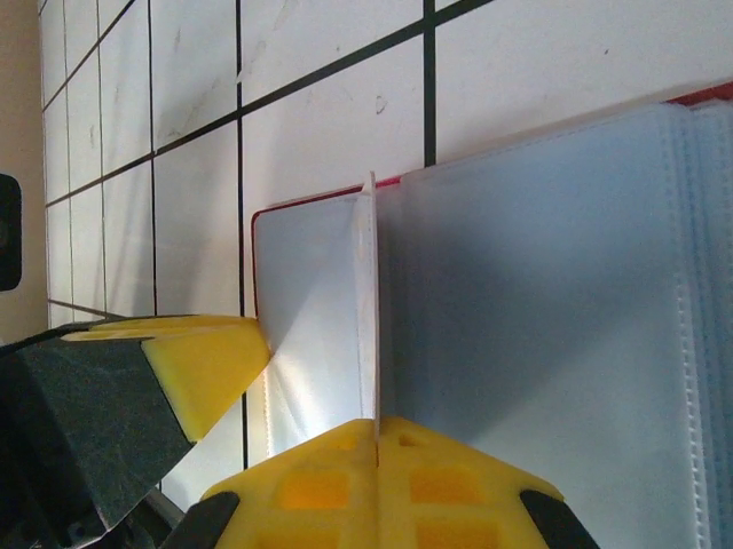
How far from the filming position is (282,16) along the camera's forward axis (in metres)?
0.166

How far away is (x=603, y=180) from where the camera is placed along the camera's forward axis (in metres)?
0.088

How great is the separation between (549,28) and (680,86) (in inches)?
1.22

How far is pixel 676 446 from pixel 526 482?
0.034m

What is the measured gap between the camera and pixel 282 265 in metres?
0.158

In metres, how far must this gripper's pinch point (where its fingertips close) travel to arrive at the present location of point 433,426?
0.029

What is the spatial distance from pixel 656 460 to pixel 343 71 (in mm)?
132

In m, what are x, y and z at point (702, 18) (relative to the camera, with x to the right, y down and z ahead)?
(0.059, -0.046, 0.078)

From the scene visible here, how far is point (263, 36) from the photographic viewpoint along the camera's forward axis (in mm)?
175

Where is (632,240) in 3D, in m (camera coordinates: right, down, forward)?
(0.050, -0.007, 0.084)

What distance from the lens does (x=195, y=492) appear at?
233 millimetres

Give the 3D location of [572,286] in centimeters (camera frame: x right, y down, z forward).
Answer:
(4.2, 0.1, 9.2)

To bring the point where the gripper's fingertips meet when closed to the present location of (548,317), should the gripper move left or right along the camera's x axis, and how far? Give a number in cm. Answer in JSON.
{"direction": "right", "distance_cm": 3.7}

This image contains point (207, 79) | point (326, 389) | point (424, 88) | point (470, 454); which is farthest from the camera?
point (207, 79)

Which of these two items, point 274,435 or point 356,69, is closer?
point 356,69

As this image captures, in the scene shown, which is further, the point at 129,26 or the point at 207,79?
the point at 129,26

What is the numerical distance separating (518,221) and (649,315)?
0.032 metres

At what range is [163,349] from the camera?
0.434 feet

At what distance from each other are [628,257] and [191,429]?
4.86 inches

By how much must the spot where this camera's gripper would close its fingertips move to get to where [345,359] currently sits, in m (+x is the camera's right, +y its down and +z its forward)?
(-0.008, -0.010, 0.043)

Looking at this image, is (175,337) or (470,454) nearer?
(470,454)

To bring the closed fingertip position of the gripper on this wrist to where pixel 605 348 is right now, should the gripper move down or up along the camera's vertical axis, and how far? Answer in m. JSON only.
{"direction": "up", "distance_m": 0.021}

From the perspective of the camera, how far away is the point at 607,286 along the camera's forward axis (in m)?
0.087

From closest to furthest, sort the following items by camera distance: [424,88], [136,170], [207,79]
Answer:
[424,88], [207,79], [136,170]

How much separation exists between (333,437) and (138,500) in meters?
0.089

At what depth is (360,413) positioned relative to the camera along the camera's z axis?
0.433 ft

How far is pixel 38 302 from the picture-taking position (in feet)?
1.708
